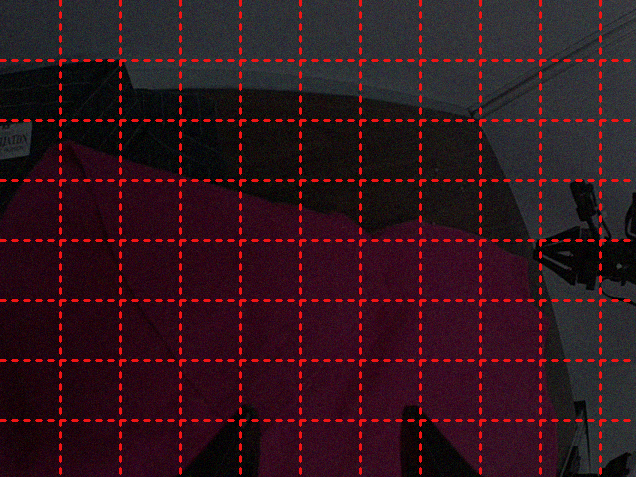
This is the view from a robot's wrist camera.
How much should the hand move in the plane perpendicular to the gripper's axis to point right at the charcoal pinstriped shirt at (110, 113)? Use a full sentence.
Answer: Depth aside, aligning with the charcoal pinstriped shirt at (110, 113) needs a move of 0.114 meters left and 0.093 meters up.
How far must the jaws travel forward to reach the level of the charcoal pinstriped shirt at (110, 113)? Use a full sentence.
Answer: To be level with the charcoal pinstriped shirt at (110, 113), the gripper must still advance 0.092 meters.
